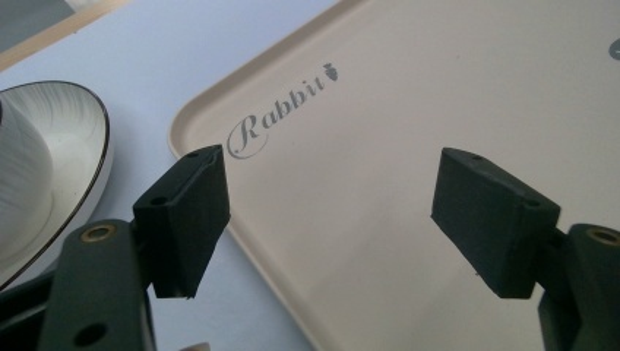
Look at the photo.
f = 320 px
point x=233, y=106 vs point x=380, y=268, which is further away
point x=233, y=106
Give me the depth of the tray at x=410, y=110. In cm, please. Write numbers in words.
twenty-one centimetres
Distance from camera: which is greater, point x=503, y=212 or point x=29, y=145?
point x=29, y=145
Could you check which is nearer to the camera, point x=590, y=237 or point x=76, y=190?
point x=590, y=237
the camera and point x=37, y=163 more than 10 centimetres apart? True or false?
true
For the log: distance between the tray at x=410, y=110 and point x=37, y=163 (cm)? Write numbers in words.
twenty-two centimetres
